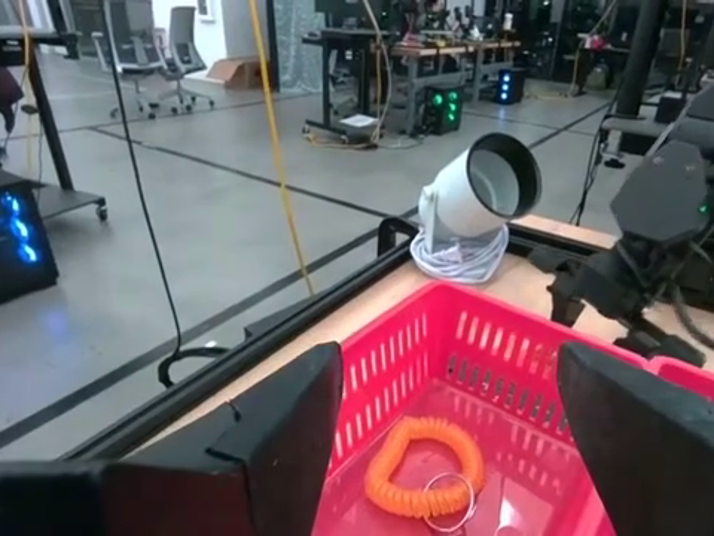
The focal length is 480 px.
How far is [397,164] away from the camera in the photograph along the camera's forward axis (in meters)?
4.031

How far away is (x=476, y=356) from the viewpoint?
249 mm

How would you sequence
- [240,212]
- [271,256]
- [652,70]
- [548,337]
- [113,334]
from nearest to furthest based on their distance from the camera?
[548,337]
[652,70]
[113,334]
[271,256]
[240,212]

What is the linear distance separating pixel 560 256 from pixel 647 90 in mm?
792

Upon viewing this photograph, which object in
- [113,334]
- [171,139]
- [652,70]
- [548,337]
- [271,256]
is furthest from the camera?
[171,139]

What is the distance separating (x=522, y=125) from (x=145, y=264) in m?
4.175

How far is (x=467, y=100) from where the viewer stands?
607.1 cm

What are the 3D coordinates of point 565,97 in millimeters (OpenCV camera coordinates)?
(2723, -2221, 6017)

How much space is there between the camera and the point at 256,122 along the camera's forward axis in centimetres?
518.0

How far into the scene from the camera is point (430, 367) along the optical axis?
0.263 m

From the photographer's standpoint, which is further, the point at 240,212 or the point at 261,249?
the point at 240,212

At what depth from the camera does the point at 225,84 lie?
6197 millimetres

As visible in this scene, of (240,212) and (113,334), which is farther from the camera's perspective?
(240,212)

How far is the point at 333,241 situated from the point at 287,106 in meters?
3.607

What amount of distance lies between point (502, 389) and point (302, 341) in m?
0.318

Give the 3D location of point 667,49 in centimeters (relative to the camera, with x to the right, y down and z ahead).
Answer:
(66.2, -46.7, 96.1)

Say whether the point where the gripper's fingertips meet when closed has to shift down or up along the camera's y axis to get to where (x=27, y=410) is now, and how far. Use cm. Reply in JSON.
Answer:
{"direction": "down", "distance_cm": 43.7}

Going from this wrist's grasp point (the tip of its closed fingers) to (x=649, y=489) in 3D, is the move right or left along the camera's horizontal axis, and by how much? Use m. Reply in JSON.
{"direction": "right", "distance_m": 0.023}

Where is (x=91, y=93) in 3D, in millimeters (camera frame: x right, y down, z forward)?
(-2678, -1778, 5184)

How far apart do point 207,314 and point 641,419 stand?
2.175 m

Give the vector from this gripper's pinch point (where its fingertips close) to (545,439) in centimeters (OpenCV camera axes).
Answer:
(7.1, 6.4, 11.9)

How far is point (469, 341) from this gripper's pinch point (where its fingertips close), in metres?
0.150

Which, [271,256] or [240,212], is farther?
[240,212]

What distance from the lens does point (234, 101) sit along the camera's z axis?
592.9cm

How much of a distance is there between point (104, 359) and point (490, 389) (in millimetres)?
1922

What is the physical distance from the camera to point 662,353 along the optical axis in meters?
0.391

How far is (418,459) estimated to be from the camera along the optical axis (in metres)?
0.216
